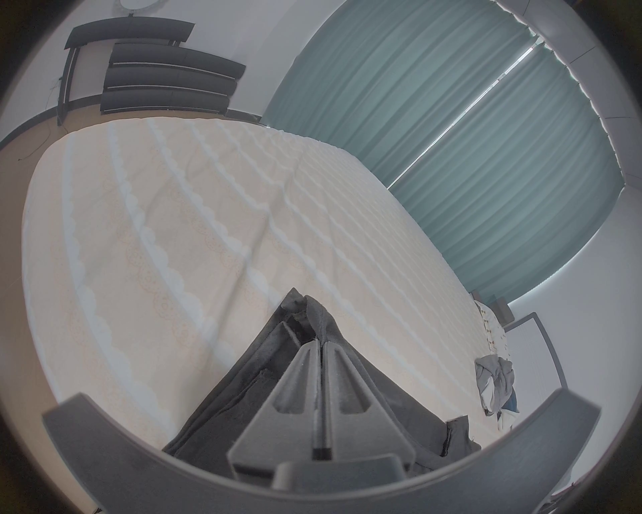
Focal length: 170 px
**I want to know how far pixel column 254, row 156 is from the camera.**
Maybe 0.322m.

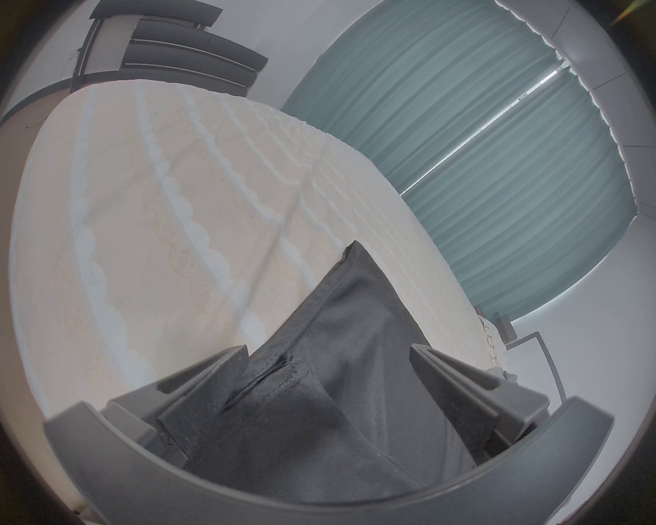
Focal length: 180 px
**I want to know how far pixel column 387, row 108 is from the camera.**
Maybe 1.200m.

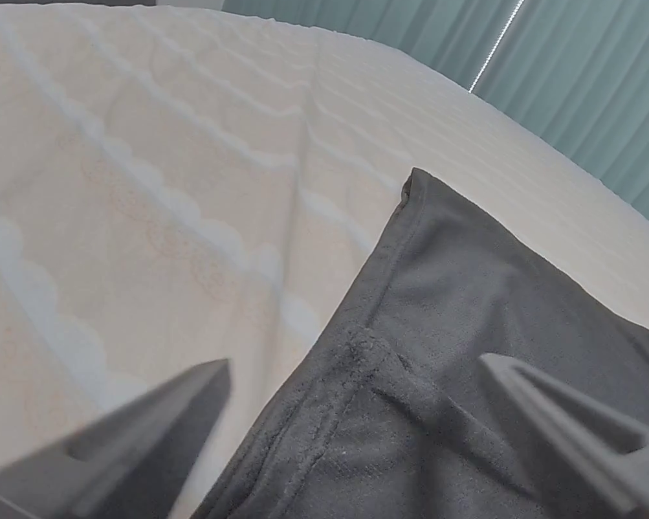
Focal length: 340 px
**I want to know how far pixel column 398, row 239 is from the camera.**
Maybe 0.205m.

